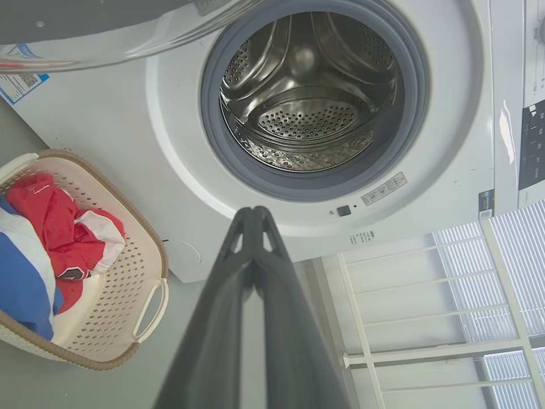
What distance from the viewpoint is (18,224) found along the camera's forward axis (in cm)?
33.7

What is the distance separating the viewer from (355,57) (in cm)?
68.0

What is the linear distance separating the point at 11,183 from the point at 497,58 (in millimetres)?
668

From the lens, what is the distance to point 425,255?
1788mm

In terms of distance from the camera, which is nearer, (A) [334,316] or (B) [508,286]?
(B) [508,286]

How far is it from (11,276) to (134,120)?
27.0cm

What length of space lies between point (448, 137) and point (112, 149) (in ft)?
1.82

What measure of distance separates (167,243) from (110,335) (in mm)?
225

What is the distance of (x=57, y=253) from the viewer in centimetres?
41.2

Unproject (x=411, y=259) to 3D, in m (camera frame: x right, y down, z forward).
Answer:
(0.896, 0.359, 1.830)

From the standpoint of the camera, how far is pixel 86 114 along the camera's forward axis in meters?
0.44

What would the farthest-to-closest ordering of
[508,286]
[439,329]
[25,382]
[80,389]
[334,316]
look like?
[334,316] → [439,329] → [508,286] → [80,389] → [25,382]

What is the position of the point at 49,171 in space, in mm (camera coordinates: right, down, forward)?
(-338, -49, 404)

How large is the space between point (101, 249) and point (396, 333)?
1825mm

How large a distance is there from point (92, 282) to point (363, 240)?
53.5 centimetres

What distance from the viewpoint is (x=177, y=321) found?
0.72 meters

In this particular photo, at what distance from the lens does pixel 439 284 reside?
170.1 centimetres

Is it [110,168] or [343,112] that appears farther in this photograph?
[343,112]

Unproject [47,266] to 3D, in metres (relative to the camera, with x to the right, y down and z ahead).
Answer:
(-0.295, 0.082, 0.353)

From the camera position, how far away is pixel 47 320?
1.177 feet

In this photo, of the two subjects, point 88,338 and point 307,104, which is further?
point 307,104

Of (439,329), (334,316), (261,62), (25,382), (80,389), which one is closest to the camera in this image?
(25,382)

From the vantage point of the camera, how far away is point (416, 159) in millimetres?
461
